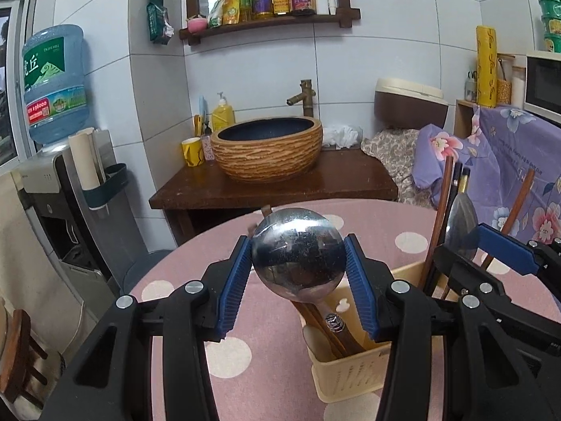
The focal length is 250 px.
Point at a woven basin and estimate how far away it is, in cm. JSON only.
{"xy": [262, 150], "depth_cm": 67.0}
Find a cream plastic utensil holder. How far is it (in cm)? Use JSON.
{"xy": [358, 374], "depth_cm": 15.6}
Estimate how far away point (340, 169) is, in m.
0.816
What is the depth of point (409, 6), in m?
0.827
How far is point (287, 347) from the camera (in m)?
0.275
